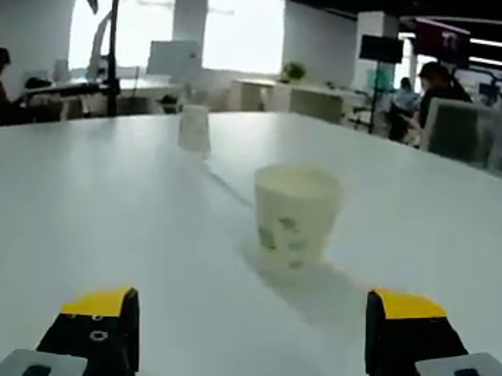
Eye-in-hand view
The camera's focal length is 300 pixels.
| breadth of the white paper cup at (281, 202) | 6 cm |
